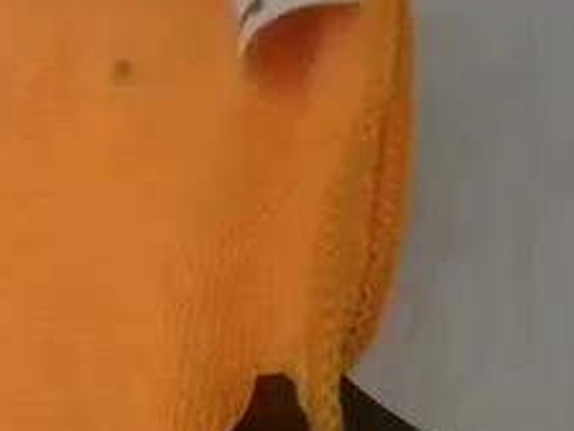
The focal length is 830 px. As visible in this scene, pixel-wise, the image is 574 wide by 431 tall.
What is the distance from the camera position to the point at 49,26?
0.17 metres

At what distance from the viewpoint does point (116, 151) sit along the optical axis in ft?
0.52

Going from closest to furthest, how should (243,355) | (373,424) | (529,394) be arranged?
(373,424)
(243,355)
(529,394)

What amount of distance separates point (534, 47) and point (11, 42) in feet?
0.38

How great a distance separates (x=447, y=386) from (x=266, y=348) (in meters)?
0.05

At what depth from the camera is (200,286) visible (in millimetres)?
142

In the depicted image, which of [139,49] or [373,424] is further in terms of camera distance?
[139,49]

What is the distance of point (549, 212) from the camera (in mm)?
174

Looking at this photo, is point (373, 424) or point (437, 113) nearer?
point (373, 424)

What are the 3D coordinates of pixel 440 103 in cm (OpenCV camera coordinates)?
(3.3, -2.4, 18.5)

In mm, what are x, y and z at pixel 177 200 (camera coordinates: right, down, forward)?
(-20, -3, 152)

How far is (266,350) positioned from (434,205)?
0.230ft

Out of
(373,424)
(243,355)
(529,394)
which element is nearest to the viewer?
(373,424)

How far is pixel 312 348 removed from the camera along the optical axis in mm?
104

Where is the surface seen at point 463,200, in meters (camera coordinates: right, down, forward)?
(0.036, -0.003, 0.175)

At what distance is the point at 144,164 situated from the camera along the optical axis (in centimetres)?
15.7

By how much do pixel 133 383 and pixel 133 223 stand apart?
30mm

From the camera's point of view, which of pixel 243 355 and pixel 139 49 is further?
pixel 139 49

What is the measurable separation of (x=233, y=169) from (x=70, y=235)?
0.112 feet

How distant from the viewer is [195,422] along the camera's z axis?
5.11 inches

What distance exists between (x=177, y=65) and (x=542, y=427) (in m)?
0.10

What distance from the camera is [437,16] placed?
0.20m

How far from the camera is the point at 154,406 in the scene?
0.452 ft
